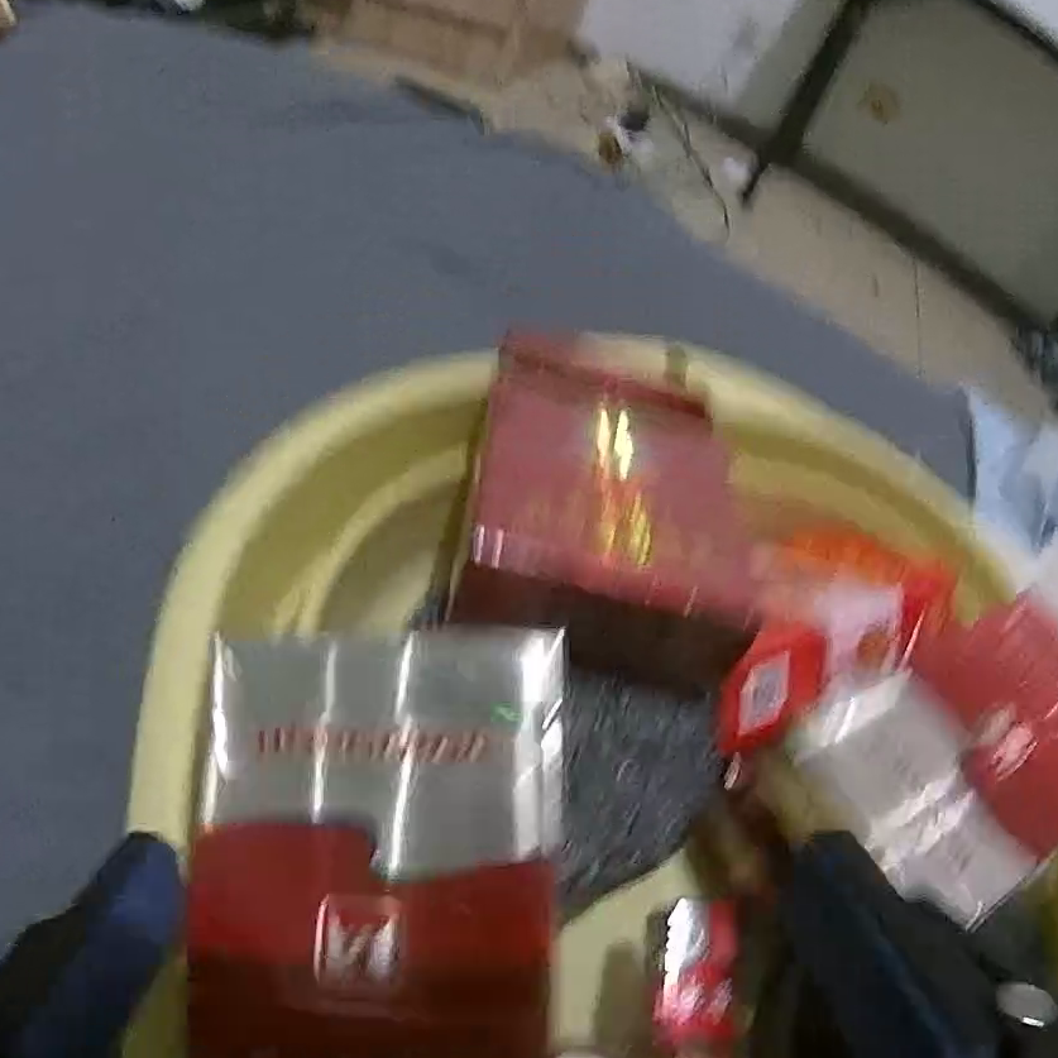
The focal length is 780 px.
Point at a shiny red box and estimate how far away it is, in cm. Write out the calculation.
Pixel: (606, 530)
Edges: (474, 479), (749, 548)
Span in pixels = sqrt((749 - 474)^2 + (548 - 479)^2) = 284 px
Physical span: about 5.5 cm
Distance from the camera = focal length * physical span / span in pixels = 780 * 5.5 / 284 = 15.1 cm
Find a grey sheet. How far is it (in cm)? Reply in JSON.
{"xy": [163, 233], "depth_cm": 23.8}
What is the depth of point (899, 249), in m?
1.646
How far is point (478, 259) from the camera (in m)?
0.267
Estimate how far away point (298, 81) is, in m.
0.303
